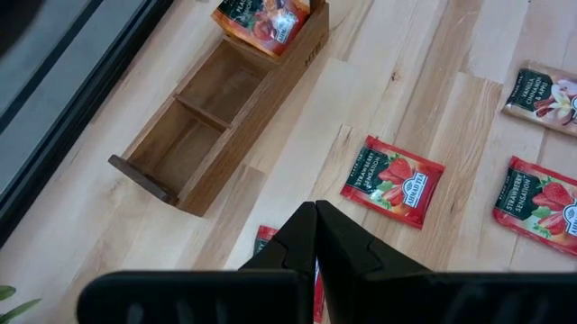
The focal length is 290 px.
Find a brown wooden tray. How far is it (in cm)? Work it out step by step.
Location: (181, 158)
Edges: (198, 68), (269, 119)
Apparent size = sqrt((269 - 198)^2 + (119 - 68)^2) = 87 px
Physical size ≈ 8.5 cm
Depth = focal length * physical size / apparent size = 290 * 8.5 / 87 = 28.3 cm
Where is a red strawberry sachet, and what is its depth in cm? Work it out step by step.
Location: (393, 178)
Edges: (353, 165), (431, 197)
Apparent size = sqrt((431 - 353)^2 + (197 - 165)^2) = 84 px
Physical size ≈ 7.4 cm
Depth = focal length * physical size / apparent size = 290 * 7.4 / 84 = 25.5 cm
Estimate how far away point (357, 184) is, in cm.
27.3
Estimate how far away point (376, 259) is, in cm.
6.3
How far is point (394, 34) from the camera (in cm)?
32.3
